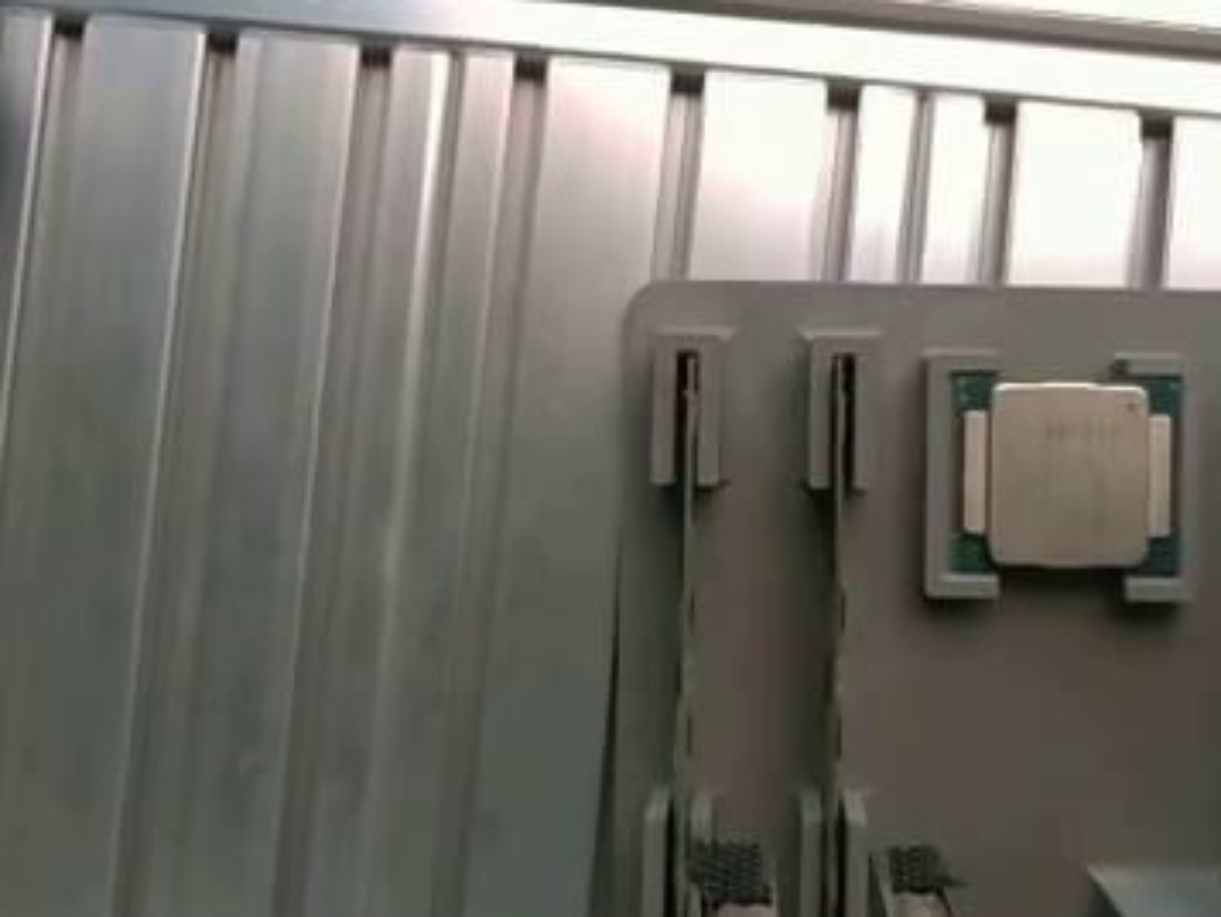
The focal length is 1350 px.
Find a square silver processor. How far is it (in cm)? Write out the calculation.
Pixel: (1068, 446)
Edge pixels: (1068, 384), (1068, 566)
Size in pixels = 566 − 384 = 182 px
True size ≈ 4.3 cm
Distance from the camera = focal length × true size ÷ size in pixels = 1350 × 4.3 ÷ 182 = 31.9 cm
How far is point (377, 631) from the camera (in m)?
0.339
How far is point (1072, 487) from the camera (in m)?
0.316
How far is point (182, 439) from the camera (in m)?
0.341
